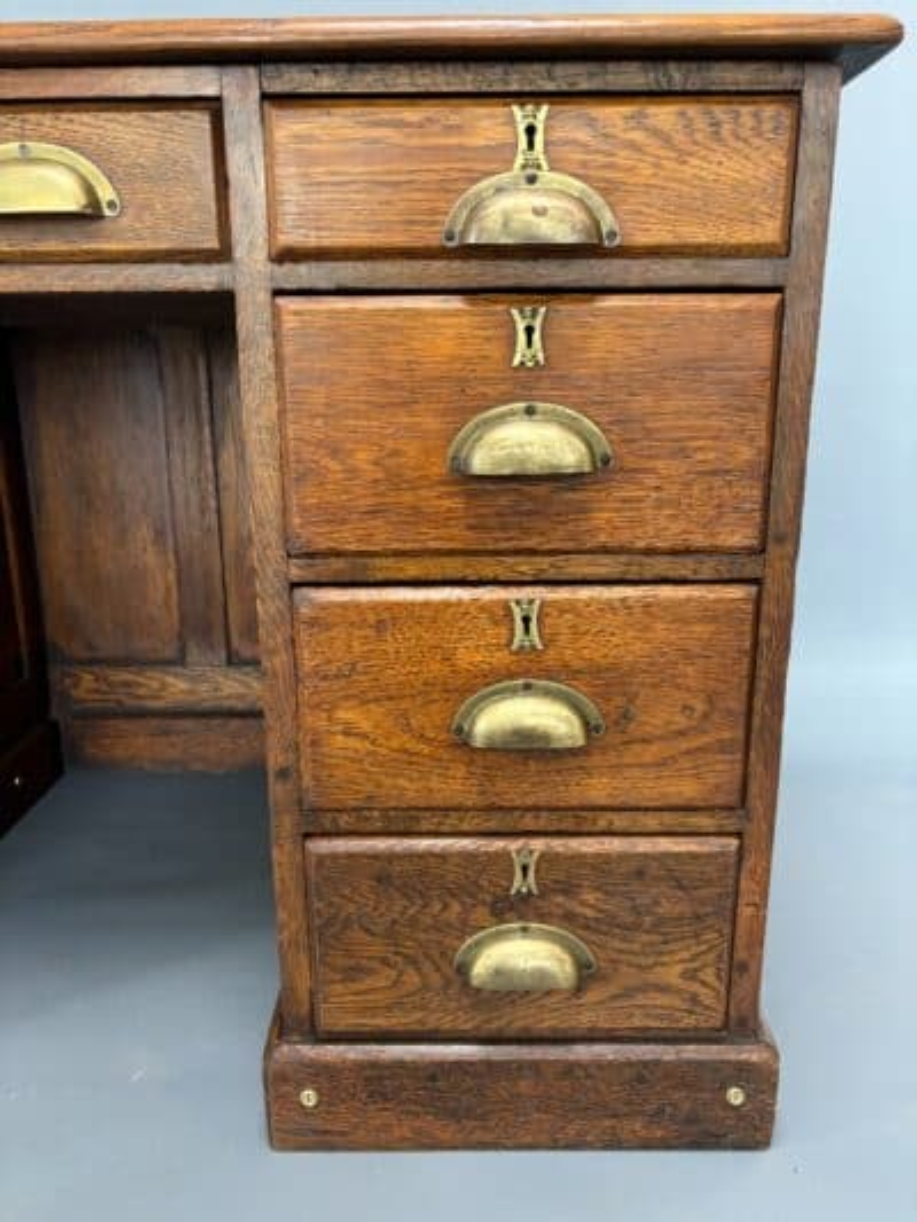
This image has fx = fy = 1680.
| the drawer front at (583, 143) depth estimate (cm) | 101.6 |
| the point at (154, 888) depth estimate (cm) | 151.1 |
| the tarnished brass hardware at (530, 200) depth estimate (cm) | 101.1 |
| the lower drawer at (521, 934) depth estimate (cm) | 115.0 |
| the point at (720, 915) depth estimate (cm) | 114.6 |
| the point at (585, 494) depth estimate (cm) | 106.9 |
